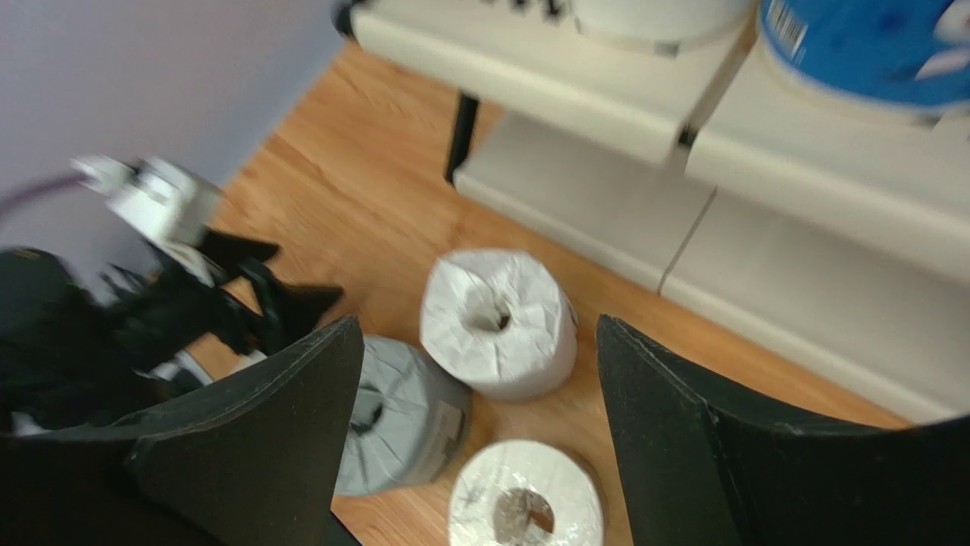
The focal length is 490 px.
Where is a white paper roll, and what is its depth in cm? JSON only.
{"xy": [527, 503], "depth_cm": 34.9}
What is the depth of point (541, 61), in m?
0.305
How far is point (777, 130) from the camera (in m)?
0.242
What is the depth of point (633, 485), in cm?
11.3
